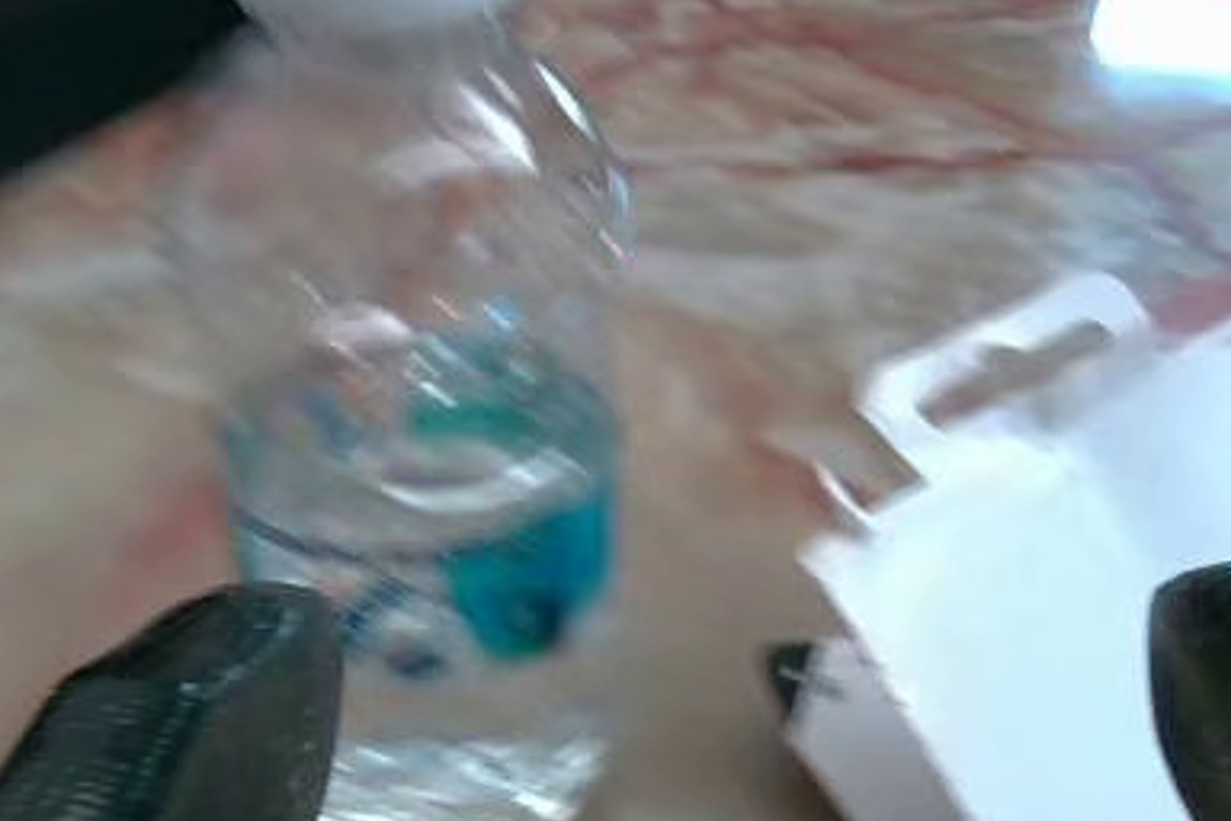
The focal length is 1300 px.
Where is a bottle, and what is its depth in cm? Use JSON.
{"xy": [399, 190], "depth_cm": 14.0}
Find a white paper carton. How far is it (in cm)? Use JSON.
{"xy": [976, 732], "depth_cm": 16.7}
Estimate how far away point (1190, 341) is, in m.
0.201
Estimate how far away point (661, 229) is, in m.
0.385
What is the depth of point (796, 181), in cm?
41.8
